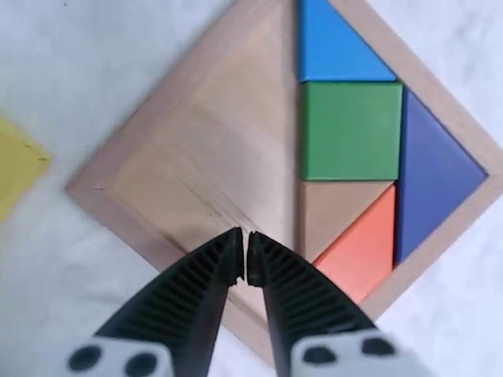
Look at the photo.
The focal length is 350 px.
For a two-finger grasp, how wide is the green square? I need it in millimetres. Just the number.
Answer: 35
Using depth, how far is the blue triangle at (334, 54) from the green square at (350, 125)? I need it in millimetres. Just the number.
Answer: 25
